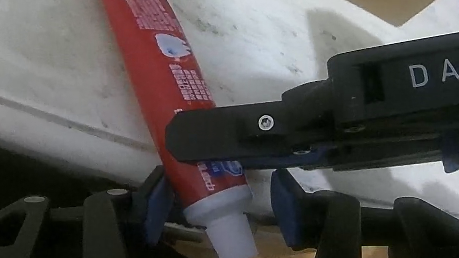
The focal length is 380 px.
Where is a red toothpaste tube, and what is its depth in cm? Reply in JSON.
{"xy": [214, 193], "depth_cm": 12.6}
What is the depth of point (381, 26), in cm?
28.5
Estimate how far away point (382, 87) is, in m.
0.08
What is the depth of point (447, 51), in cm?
7.5
